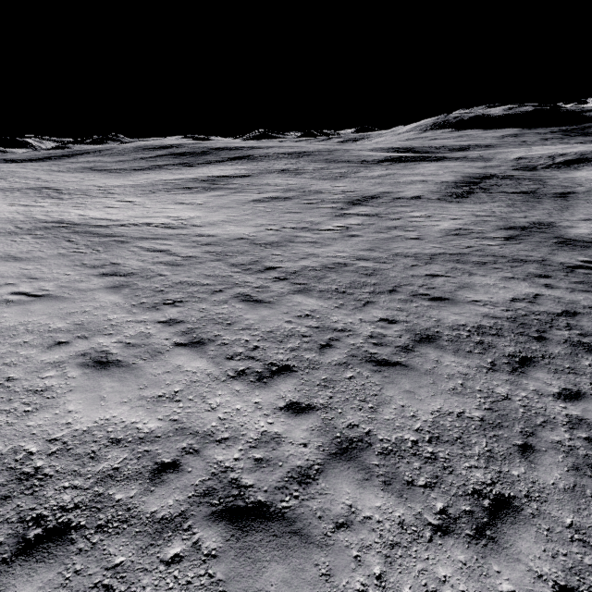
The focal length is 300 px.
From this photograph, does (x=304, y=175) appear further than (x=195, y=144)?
No

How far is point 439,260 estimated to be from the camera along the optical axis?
12.8 metres

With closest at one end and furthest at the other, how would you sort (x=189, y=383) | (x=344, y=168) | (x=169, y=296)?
1. (x=189, y=383)
2. (x=169, y=296)
3. (x=344, y=168)

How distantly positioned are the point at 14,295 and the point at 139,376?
5338 millimetres

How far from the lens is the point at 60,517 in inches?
143

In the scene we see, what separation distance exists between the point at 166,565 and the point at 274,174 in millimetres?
41936

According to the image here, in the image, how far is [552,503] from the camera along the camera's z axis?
4340 millimetres

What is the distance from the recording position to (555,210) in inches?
816

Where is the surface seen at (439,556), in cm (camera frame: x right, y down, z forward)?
(180, 326, 371)

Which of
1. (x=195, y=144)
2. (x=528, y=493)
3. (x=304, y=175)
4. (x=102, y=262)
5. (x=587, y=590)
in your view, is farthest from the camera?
(x=195, y=144)

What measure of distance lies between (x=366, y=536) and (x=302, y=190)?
1142 inches

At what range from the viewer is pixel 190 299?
349 inches

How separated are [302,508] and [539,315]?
29.6 feet

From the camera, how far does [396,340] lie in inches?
301

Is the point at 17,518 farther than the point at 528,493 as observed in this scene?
No

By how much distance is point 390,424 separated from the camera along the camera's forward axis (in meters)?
5.36

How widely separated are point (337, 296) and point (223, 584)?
7.44 metres

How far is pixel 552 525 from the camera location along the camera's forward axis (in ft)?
13.4

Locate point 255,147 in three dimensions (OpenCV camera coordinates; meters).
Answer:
(-9.66, -35.64, 71.06)

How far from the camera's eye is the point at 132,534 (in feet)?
11.7

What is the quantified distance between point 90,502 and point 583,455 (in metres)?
7.63

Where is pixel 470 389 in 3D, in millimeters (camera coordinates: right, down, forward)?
(3666, 1974, 6223)
